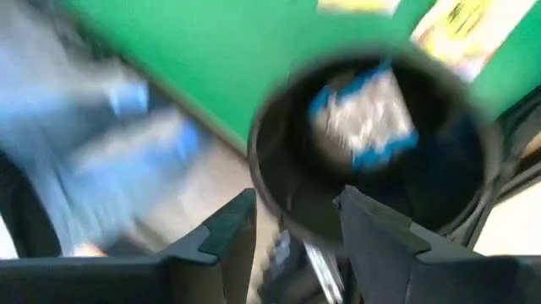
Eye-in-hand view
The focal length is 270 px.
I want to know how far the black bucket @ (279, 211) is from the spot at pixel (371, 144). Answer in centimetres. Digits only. 14.3
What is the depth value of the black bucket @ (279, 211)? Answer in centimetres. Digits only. 24.6
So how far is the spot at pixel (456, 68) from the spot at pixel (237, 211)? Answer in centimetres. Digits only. 28.5
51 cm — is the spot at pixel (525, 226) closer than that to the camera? yes
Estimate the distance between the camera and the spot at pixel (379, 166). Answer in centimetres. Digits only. 32.4
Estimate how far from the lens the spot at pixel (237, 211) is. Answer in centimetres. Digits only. 7.9
